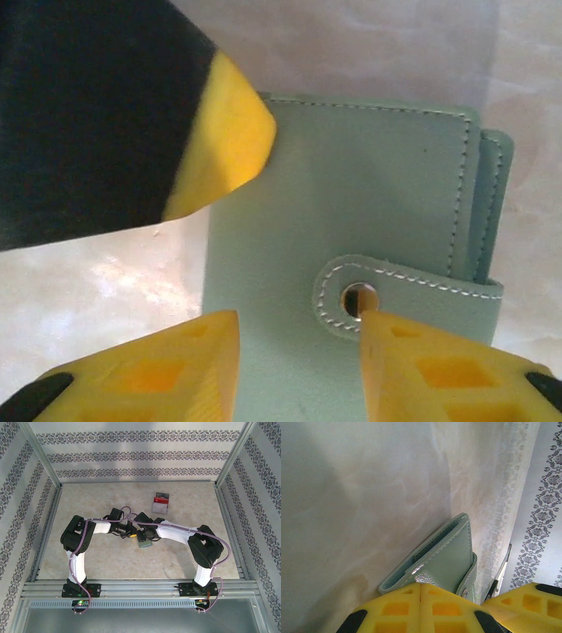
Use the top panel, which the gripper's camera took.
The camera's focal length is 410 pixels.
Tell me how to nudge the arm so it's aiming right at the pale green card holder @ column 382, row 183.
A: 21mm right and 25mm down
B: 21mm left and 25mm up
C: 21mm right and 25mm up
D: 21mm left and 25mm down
C

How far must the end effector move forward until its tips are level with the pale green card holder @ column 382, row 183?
25mm.

